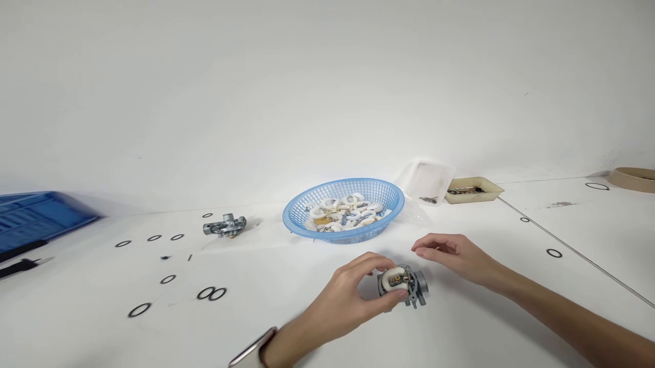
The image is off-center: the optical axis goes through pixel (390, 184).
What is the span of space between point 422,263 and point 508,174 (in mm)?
548

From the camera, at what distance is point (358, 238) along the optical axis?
0.347m

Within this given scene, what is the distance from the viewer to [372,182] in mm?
513

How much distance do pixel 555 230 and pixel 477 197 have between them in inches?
7.60

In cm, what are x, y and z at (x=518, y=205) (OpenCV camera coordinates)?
(38.5, 8.4, 48.9)

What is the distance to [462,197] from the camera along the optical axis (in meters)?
0.497

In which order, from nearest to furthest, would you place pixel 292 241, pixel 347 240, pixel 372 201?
1. pixel 347 240
2. pixel 292 241
3. pixel 372 201

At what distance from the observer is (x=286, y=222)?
1.091 ft

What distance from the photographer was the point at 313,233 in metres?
0.309

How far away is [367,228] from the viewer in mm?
321

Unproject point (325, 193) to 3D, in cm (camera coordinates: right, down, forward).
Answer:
(-19.9, 3.9, 49.8)

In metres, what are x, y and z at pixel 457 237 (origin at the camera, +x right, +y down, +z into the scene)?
(0.102, 0.108, 0.248)

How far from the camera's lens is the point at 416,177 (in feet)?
1.755

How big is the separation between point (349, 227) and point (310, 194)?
17.5 centimetres

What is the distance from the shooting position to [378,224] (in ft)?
1.084

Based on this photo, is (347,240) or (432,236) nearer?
(432,236)

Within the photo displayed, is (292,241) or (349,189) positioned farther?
(349,189)

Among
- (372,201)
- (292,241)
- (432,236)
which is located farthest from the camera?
(372,201)

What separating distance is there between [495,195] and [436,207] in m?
0.189

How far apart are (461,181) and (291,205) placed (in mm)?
538

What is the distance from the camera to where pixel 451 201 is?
503 millimetres

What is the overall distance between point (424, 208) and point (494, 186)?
0.263 metres
